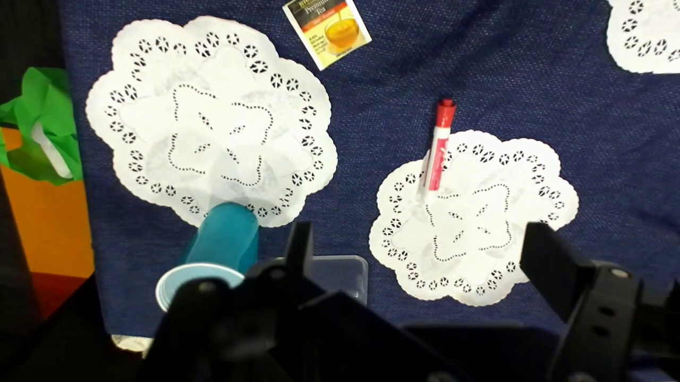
From the lens, the point at column 178, row 135 is about 0.400 metres away.
Measured from the camera, the point at column 508, row 285 is 0.538 metres away.
The point at column 45, row 285 lies at roughly 1.493 metres from the camera.
The distance separating the point at column 508, row 285 and the point at column 9, row 136 is roughly 1.234 metres.
